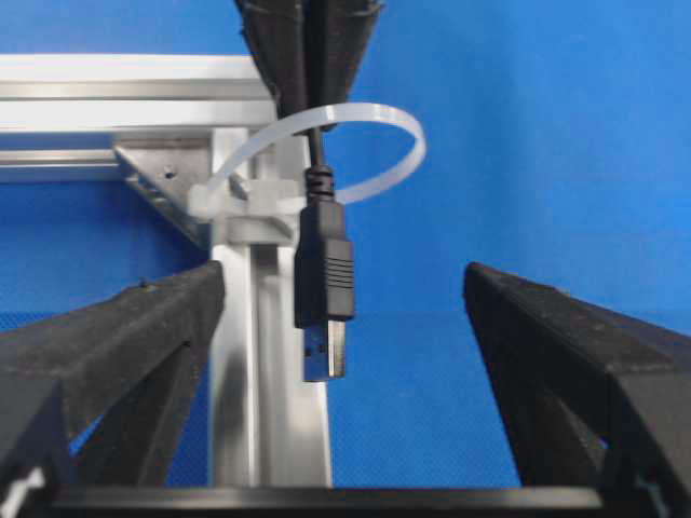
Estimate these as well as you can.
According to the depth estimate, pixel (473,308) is 15 centimetres from the camera.
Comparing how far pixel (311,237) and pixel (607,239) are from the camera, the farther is pixel (607,239).
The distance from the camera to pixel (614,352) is 9 centimetres.
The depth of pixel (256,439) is 18 centimetres.
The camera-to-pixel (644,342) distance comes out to 9 centimetres.
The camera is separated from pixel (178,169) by 21 centimetres.
